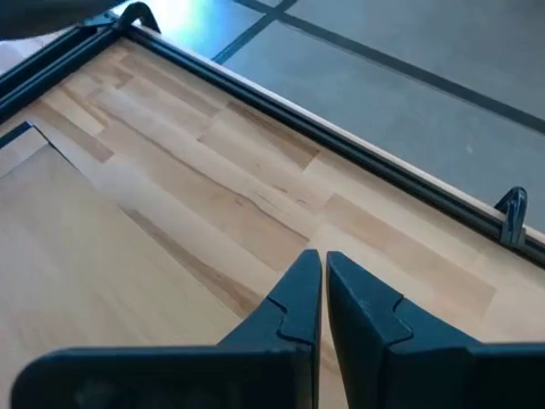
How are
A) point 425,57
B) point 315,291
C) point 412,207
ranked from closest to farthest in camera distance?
point 315,291 < point 412,207 < point 425,57

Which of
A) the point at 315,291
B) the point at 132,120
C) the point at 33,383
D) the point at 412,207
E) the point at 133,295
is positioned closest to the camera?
the point at 33,383

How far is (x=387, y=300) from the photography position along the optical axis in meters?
0.073

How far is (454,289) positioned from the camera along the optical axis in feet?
1.351

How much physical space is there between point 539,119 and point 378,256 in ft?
5.443

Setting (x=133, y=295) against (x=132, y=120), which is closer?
(x=133, y=295)

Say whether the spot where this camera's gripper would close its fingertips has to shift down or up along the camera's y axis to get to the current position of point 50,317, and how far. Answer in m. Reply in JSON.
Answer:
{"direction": "down", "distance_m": 0.067}

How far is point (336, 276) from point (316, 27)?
7.519 feet

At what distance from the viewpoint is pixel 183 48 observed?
67.9cm

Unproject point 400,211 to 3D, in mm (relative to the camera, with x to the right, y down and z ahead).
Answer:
(164, 9, 468)

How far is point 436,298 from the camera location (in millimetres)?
410

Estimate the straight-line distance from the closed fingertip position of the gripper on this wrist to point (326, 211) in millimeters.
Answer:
378

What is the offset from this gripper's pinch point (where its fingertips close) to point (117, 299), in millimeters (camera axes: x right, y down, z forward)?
(-136, 54, 185)

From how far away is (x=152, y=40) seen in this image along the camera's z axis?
0.701m

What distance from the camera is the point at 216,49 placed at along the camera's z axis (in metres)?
2.122

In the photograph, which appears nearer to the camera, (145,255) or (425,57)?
(145,255)

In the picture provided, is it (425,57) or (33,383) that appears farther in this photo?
(425,57)

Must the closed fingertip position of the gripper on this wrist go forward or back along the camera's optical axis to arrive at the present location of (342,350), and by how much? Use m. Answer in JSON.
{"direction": "back", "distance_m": 0.023}

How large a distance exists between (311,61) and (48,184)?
183.3 centimetres

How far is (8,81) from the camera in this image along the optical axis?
2.178 feet

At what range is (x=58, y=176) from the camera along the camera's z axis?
0.363m

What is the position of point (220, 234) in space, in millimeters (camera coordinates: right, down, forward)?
(-65, 39, 485)

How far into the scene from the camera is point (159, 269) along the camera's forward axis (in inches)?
11.83

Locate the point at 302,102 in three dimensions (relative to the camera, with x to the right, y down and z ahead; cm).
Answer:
(15.2, -50.1, 183.2)

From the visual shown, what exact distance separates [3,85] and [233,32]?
1.738 meters

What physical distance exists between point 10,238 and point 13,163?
0.082 meters

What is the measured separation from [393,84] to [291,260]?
5.370 ft
